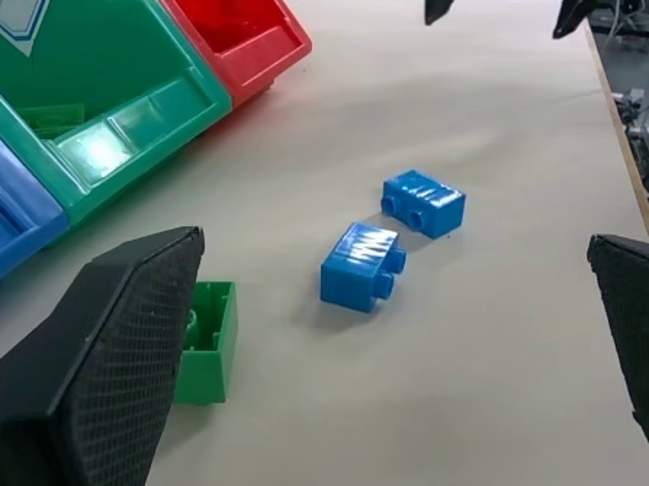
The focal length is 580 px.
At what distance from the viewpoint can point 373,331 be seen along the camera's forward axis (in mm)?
190

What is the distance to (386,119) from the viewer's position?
1.138 ft

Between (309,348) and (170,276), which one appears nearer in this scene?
(170,276)

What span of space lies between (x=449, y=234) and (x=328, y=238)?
0.052m

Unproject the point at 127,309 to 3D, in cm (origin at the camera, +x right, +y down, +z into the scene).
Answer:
(-2.4, 0.8, 7.1)

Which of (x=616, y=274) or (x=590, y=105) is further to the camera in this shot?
(x=590, y=105)

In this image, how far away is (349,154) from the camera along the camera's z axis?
1.006ft

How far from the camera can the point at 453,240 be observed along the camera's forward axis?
23.8 centimetres

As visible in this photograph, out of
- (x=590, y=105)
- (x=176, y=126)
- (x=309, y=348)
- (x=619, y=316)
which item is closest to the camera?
(x=619, y=316)

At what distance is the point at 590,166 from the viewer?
0.978 feet

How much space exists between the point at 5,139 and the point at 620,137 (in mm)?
316

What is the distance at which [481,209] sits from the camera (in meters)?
0.260

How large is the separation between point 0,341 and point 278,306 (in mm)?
87

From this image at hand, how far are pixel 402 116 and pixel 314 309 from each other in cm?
19.0

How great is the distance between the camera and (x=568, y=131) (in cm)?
33.4

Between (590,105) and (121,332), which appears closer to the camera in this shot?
(121,332)

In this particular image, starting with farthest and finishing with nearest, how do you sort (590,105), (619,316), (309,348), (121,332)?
1. (590,105)
2. (309,348)
3. (619,316)
4. (121,332)

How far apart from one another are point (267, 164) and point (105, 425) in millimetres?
237

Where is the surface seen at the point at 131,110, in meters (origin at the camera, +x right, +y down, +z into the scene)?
(-0.082, -0.057, 0.245)

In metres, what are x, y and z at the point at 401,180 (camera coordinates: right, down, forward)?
(0.035, -0.029, 0.257)

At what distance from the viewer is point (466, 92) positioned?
1.274ft

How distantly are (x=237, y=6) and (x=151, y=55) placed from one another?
124mm

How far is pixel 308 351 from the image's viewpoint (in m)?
0.181
